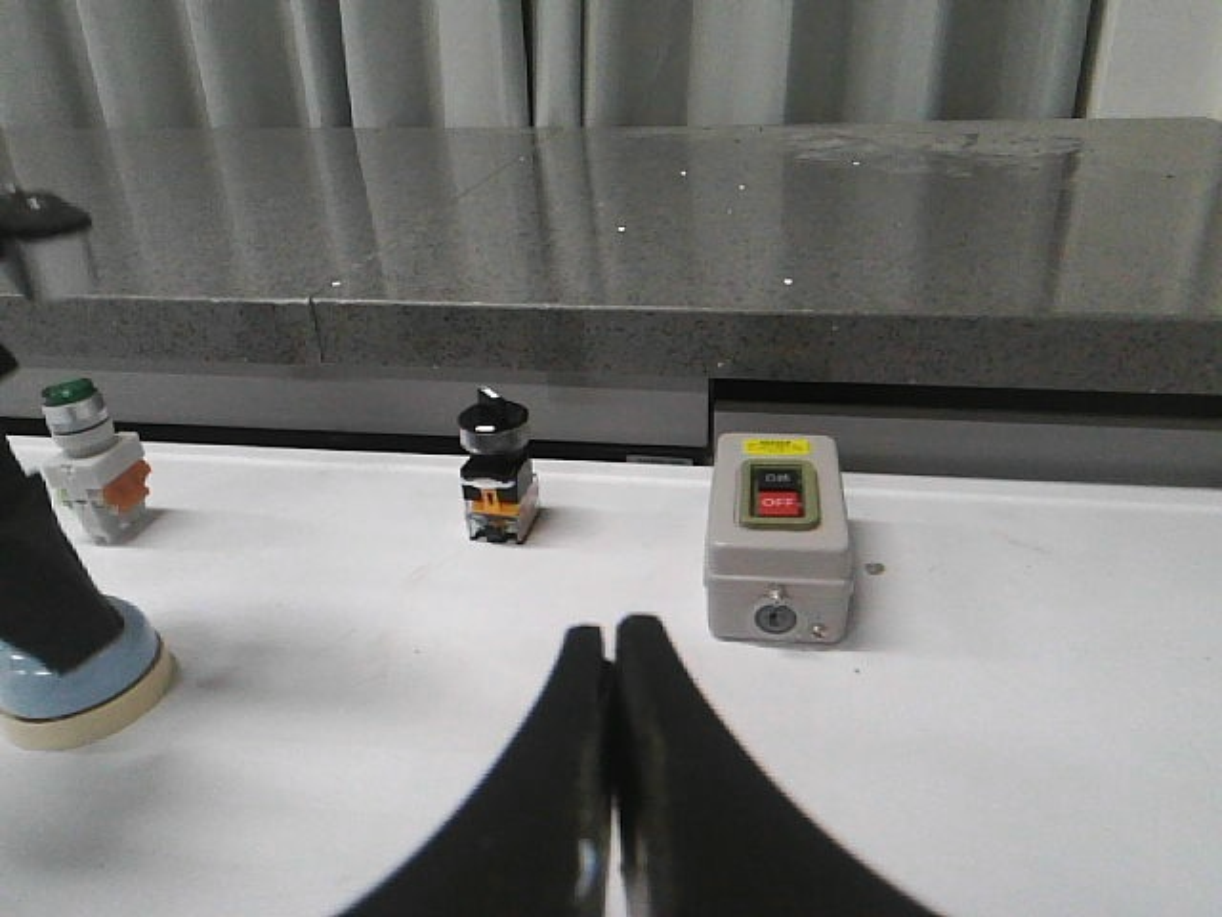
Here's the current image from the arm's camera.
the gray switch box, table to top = 5.3 cm
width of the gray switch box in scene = 5.6 cm
